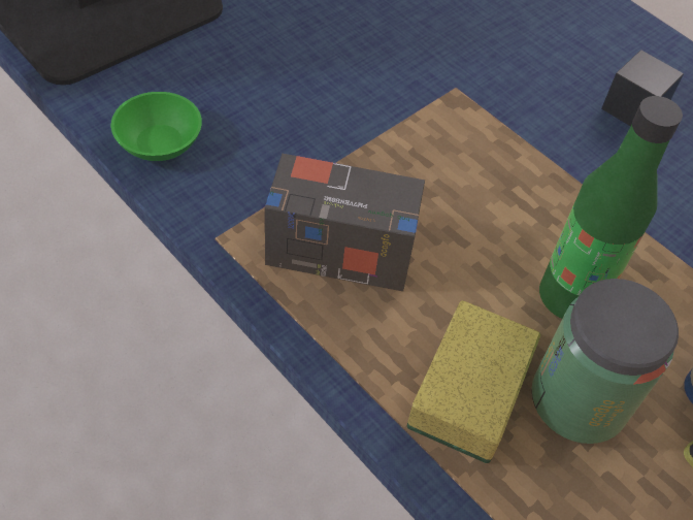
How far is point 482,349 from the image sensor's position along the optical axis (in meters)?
0.713

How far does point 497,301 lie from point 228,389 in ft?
2.795

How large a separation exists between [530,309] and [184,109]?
391mm

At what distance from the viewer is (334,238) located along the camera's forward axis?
74.7cm

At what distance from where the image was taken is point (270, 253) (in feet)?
2.563

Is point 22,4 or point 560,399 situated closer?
point 560,399

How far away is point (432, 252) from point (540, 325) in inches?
4.72

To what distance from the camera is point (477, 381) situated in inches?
27.39

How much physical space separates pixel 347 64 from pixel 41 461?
0.881 m

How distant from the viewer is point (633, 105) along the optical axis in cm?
91.9

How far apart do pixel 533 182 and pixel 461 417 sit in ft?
0.986

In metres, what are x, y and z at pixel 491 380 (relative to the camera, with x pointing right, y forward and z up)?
(0.115, 0.697, -0.095)

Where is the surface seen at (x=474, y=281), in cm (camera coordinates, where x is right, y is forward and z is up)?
(11.7, 80.3, -1.9)

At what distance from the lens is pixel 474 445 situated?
683 mm

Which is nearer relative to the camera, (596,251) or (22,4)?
(596,251)

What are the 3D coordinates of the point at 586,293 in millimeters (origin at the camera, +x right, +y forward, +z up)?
(177, 647, -25)

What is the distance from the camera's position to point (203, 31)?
3.223 ft

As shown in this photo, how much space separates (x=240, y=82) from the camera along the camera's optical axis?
3.081 feet

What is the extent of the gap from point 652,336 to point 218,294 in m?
0.370

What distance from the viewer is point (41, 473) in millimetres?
1439
